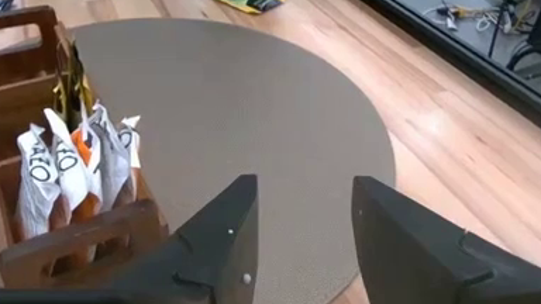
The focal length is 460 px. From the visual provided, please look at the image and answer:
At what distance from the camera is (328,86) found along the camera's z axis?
42.6 centimetres

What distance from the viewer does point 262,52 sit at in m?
0.463

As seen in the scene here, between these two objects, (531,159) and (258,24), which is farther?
(258,24)

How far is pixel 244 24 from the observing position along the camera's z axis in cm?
50.7

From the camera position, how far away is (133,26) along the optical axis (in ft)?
1.588

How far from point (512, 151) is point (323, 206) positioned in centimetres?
17.7

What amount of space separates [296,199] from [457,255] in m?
0.252

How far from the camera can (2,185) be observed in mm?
259

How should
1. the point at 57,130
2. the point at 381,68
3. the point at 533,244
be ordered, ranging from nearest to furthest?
the point at 57,130, the point at 533,244, the point at 381,68

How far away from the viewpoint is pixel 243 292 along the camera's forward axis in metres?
0.078

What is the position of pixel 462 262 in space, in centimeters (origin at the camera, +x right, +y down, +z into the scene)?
(2.8, 1.6, 6.7)

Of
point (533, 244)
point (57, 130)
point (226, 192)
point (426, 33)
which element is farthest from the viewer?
point (426, 33)

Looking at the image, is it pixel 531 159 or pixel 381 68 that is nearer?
pixel 531 159

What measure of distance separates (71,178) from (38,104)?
5.41 inches

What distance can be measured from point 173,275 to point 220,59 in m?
0.400

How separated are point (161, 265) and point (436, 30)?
503 mm

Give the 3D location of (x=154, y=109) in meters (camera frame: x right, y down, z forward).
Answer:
(-0.097, -0.036, 0.382)

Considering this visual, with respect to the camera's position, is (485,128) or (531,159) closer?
(531,159)

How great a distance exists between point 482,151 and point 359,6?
0.271 metres

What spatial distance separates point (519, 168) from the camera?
36.3cm

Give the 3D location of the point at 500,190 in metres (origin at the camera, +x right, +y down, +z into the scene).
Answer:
(0.171, 0.028, 0.343)

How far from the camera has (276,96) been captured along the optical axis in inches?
16.09

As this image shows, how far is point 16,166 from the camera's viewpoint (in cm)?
26.0
